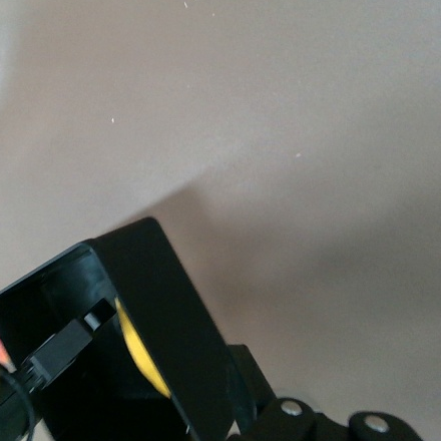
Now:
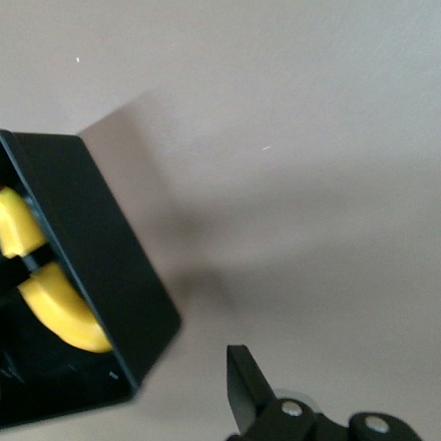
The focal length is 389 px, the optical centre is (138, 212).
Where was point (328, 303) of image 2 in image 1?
[406, 288]
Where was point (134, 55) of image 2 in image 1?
[158, 103]
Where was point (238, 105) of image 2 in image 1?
[260, 123]
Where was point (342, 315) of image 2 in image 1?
[425, 298]
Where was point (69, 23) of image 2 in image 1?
[98, 92]
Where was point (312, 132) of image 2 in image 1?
[337, 129]
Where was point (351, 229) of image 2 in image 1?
[406, 211]
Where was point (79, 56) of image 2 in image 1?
[113, 116]
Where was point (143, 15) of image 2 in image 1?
[156, 68]
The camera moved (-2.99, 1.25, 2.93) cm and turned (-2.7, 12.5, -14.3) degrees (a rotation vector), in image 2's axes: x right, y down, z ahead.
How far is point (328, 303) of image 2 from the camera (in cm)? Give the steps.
In image 1: (406, 288)
Lens distortion: small
Without the rotation = (406, 288) rotated by (2.7, -12.5, 14.3) degrees = (274, 309)
Parallax in x = 274 - 328 = -54 px
Pixels from centre = 274 - 138 = 136 px
Depth = (focal length * move right - pixels from centre * move ahead) / parallax = (389 * (-2.99) - 136 * 2.93) / (-54) = (-1163.11 - 398.48) / (-54) = -1561.59 / (-54) = 28.9 cm
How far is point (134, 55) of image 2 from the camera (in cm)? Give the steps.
In image 1: (158, 103)
Lens distortion: small
Without the rotation = (158, 103) rotated by (2.7, -12.5, 14.3) degrees = (102, 80)
Parallax in x = 102 - 134 = -32 px
Pixels from centre = 102 - 138 = -36 px
Depth = (focal length * move right - pixels from centre * move ahead) / parallax = (389 * (-2.99) - (-36) * 2.93) / (-32) = (-1163.11 - (-105.48)) / (-32) = -1057.63 / (-32) = 33.1 cm
